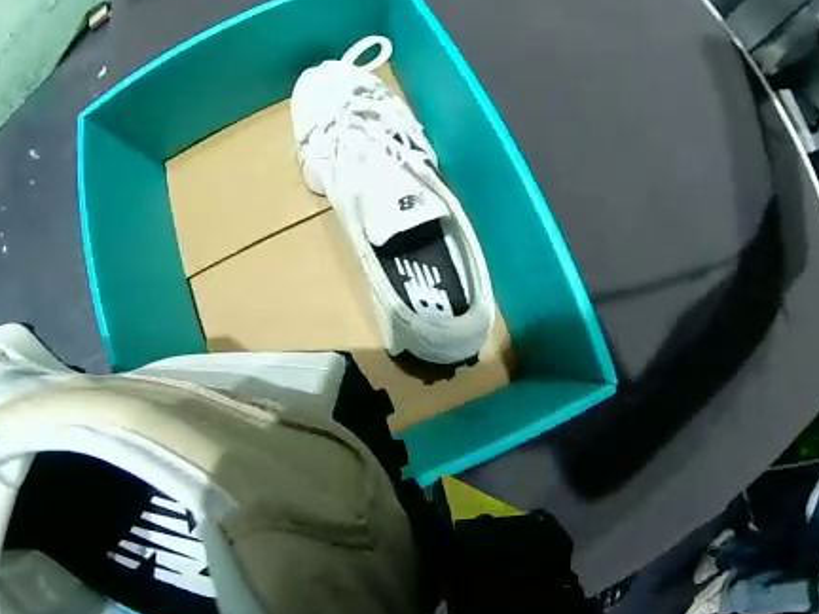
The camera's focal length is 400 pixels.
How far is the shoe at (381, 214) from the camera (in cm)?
26.9
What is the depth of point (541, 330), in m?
0.286
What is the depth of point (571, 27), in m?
0.375
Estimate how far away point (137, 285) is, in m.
0.262
